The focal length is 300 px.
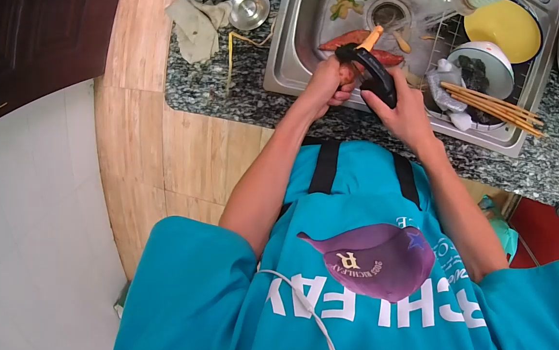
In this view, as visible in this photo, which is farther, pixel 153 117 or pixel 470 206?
pixel 153 117

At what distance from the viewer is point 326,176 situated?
43.7cm

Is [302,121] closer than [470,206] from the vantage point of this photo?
No

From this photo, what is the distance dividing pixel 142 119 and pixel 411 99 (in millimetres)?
1460

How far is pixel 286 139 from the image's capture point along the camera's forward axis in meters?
0.44

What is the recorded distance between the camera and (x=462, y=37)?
1.631 feet

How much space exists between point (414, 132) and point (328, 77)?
16.1 centimetres

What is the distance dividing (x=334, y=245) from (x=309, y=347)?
0.396 feet

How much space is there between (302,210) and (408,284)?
0.15 meters

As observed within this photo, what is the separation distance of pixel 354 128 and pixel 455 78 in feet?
0.76

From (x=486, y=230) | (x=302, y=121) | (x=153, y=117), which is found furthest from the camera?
(x=153, y=117)

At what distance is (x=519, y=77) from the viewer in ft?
1.46

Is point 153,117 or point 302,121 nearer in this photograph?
point 302,121

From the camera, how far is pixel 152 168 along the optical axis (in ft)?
5.34

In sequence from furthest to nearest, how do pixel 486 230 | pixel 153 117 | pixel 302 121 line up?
pixel 153 117
pixel 302 121
pixel 486 230

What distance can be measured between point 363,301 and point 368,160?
0.918ft

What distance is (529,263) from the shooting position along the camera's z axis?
34.90 inches

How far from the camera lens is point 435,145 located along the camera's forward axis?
1.349 ft

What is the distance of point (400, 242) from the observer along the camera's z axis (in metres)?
0.28

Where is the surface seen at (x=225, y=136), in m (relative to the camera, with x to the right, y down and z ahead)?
(-0.272, -0.189, 1.456)

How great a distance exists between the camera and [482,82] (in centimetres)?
48.2

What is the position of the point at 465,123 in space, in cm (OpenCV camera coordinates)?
(37.1, -11.4, 51.4)

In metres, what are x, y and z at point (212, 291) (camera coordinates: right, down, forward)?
(-0.065, 0.102, 0.250)
